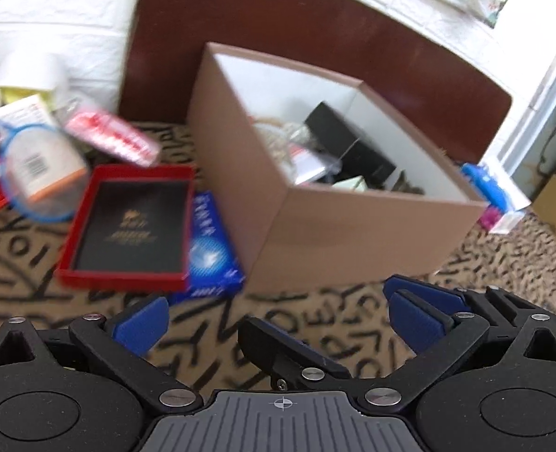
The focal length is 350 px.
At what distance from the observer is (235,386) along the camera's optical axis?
228mm

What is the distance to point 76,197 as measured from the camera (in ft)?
0.928

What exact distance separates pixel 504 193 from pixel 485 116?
0.268 metres

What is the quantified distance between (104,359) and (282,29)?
46.8 cm

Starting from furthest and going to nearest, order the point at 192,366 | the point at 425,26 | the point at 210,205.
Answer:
the point at 425,26 → the point at 210,205 → the point at 192,366

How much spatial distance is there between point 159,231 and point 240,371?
5.16 inches

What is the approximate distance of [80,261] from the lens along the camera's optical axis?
0.793ft

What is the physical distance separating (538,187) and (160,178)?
64.05 inches

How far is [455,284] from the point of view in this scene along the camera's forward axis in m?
0.415

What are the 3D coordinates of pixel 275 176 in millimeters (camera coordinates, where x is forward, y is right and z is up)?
(232, -2, 33)

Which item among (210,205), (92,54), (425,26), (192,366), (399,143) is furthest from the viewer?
(425,26)

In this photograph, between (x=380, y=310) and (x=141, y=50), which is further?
(x=141, y=50)

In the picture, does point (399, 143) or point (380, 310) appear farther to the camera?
point (399, 143)

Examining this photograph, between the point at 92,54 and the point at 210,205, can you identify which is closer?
the point at 210,205

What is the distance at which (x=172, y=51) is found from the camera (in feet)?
1.300

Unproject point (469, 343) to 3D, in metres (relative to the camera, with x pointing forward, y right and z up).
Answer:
(0.077, 0.049, -0.031)

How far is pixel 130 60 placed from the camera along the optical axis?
1.254 ft

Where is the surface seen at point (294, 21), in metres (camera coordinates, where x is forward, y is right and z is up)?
(0.424, 0.022, 0.281)

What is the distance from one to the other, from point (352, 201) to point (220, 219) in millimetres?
128

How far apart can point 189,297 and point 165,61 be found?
312 mm

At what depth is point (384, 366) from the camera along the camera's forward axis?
0.927 feet

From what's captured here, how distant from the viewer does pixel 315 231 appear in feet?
0.842

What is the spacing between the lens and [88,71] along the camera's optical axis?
380mm
